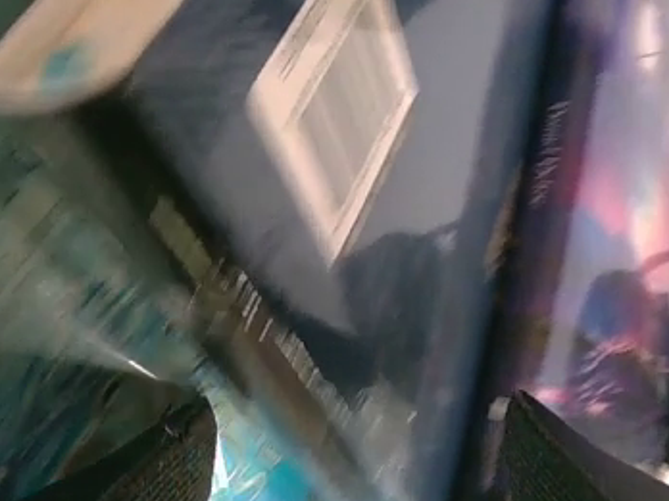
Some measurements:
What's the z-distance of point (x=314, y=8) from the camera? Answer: approx. 109 millimetres
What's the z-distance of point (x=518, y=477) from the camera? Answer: approx. 125 millimetres
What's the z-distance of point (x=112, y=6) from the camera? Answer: approx. 83 millimetres
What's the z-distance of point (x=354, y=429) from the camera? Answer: approx. 135 millimetres
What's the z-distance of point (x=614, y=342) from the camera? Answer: approx. 221 millimetres
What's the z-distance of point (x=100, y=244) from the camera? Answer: approx. 116 millimetres
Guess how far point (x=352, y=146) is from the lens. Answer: approx. 123 millimetres
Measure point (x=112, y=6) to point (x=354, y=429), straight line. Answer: approx. 83 millimetres
